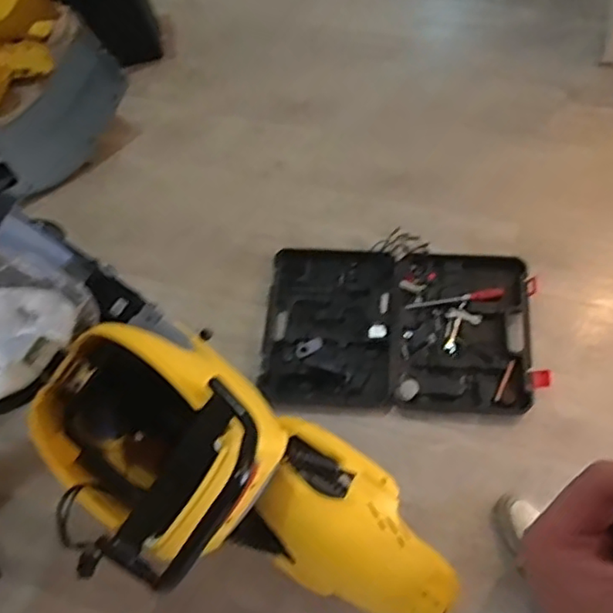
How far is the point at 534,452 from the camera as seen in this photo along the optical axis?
139.9 centimetres

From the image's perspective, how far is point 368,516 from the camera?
108.9 centimetres

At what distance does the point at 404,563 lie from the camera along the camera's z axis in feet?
3.468

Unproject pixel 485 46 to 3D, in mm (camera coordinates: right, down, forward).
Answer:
(561, -812, 1871)

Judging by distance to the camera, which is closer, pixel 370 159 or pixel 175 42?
pixel 370 159

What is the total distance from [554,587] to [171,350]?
795 millimetres

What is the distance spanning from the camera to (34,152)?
189.3 centimetres

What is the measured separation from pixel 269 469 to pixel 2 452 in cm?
86.2

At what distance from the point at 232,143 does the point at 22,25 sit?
76.7 cm

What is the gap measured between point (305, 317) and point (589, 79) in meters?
1.182

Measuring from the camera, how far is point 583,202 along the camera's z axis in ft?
5.574

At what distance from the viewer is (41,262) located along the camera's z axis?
136.4cm

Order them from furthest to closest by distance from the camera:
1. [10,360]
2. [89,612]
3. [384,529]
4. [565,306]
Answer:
[565,306] > [89,612] > [384,529] > [10,360]

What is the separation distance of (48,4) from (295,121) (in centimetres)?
80.4

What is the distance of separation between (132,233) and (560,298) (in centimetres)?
115.6

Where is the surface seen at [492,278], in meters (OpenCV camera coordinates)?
(0.482, -0.073, 1.547)

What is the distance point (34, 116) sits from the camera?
1.863m

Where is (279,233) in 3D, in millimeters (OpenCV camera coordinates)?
(-74, -205, 1717)

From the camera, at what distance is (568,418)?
1.403 meters

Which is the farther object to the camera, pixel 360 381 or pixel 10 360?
pixel 360 381

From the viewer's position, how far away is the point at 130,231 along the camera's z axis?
1682 mm

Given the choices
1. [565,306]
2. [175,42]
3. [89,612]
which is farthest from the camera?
[175,42]

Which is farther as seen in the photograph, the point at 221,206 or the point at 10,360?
the point at 221,206
